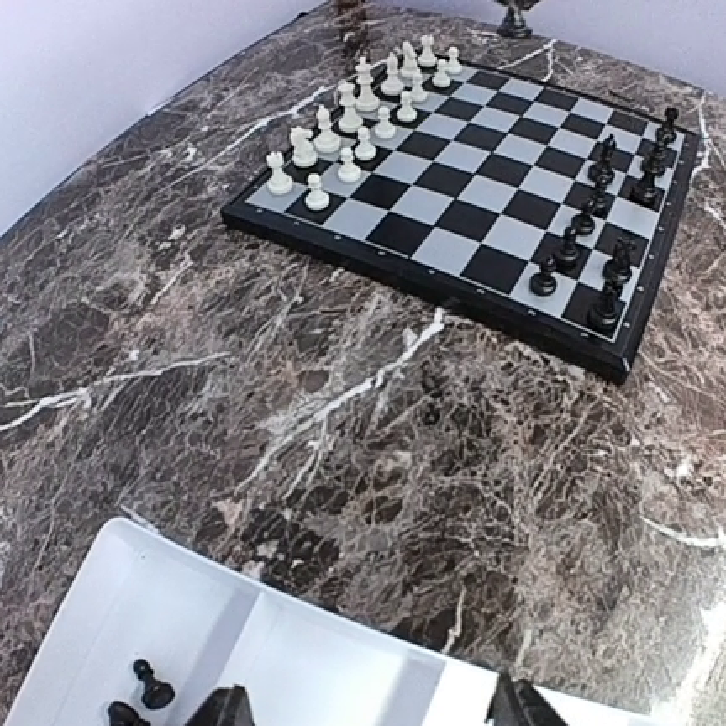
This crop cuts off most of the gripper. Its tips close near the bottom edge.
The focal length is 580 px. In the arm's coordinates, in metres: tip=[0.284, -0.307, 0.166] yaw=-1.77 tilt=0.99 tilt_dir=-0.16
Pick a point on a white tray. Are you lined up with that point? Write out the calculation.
White tray: pixel (370, 721)
Where the gripper would land if it went straight down: (396, 723)
Gap right in the image ~ -0.010 m
Gap up in the image ~ 0.001 m
Image right, in the arm's axes = (cos(yaw), sin(yaw)) = (cos(-1.77), sin(-1.77)) = (-0.198, -0.980)
Image up, in the arm's axes = (-sin(yaw), cos(yaw)) = (0.980, -0.198)
Move = gap right * image right + gap up * image up = -0.010 * (-0.198, -0.980) + 0.001 * (0.980, -0.198) = (0.003, 0.010) m
Target = tip + move = (0.284, -0.307) + (0.003, 0.010) = (0.287, -0.297) m
Distance to move = sqrt(0.003**2 + 0.010**2) = 0.010 m
Lined up (within 0.02 m)? 0.010 < 0.02, so yes
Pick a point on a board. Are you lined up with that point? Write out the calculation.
Board: pixel (464, 200)
Where the gripper would land if it went straight down: (396, 723)
Gap right in the image ~ 0.058 m
Gap up in the image ~ 0.299 m
Image right, in the arm's axes = (cos(yaw), sin(yaw)) = (cos(-1.77), sin(-1.77)) = (-0.198, -0.980)
Image up, in the arm's axes = (-sin(yaw), cos(yaw)) = (0.980, -0.198)
Move = gap right * image right + gap up * image up = 0.058 * (-0.198, -0.980) + 0.299 * (0.980, -0.198) = (0.282, -0.116) m
Target = tip + move = (0.284, -0.307) + (0.282, -0.116) = (0.566, -0.423) m
Distance to move = sqrt(0.282**2 + (-0.116)**2) = 0.305 m
Lined up (within 0.02 m)? 0.305 >= 0.02, so no
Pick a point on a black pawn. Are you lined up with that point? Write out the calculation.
Black pawn: pixel (158, 693)
Where the gripper would land if it went straight down: (396, 723)
Gap right in the image ~ -0.104 m
Gap up in the image ~ 0.009 m
Image right, in the arm's axes = (cos(yaw), sin(yaw)) = (cos(-1.77), sin(-1.77)) = (-0.198, -0.980)
Image up, in the arm's axes = (-sin(yaw), cos(yaw)) = (0.980, -0.198)
Move = gap right * image right + gap up * image up = -0.104 * (-0.198, -0.980) + 0.009 * (0.980, -0.198) = (0.029, 0.100) m
Target = tip + move = (0.284, -0.307) + (0.029, 0.100) = (0.313, -0.207) m
Distance to move = sqrt(0.029**2 + 0.100**2) = 0.104 m
Lined up (within 0.02 m)? 0.104 >= 0.02, so no
